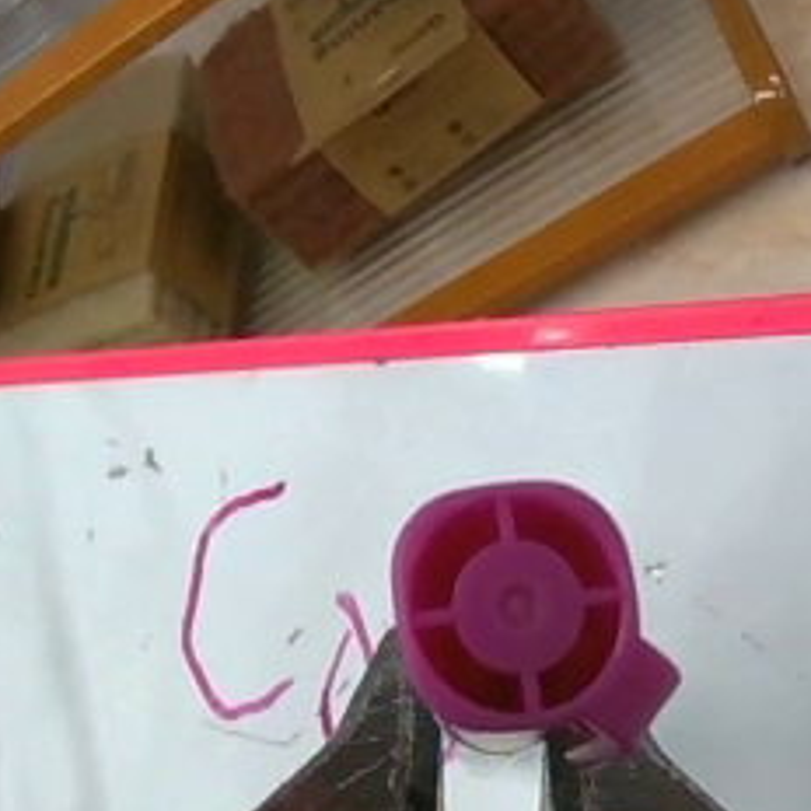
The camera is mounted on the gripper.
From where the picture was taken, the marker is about 104 mm away.
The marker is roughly 18 mm across.
